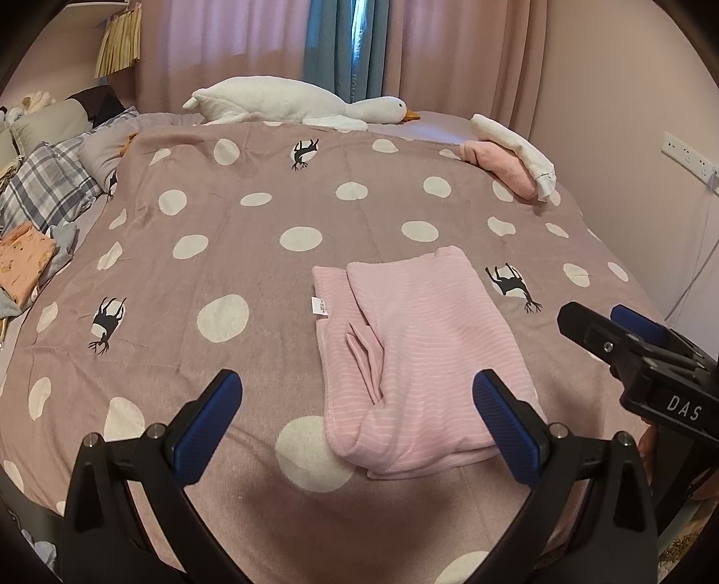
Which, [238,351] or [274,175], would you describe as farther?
[274,175]

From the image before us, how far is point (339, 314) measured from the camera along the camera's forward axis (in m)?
0.27

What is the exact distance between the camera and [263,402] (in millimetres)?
224

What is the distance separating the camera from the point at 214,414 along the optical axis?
0.08 meters

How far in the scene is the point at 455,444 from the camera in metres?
0.17

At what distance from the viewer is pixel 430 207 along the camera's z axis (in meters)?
0.54

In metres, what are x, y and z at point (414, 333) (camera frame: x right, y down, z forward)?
(0.051, 0.037, 0.256)

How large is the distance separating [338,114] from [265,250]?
672mm

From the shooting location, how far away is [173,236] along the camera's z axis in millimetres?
416

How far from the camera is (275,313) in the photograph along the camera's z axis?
30.5cm

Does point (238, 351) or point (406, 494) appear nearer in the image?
point (406, 494)

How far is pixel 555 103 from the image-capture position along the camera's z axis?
0.96m

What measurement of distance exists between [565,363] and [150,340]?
20.30 inches

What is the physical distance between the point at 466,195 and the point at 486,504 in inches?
23.86

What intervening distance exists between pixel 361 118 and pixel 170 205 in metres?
0.74

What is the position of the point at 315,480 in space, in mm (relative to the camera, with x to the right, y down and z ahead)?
(-36, 147, 179)

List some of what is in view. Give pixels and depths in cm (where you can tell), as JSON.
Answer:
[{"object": "white goose plush", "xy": [292, 101], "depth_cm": 64.9}, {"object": "folded pink striped garment", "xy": [418, 355], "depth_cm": 23.9}, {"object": "brown polka-dot blanket", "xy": [225, 233], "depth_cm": 42.8}, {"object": "orange garment", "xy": [23, 260]}]

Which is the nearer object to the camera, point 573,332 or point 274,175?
point 573,332
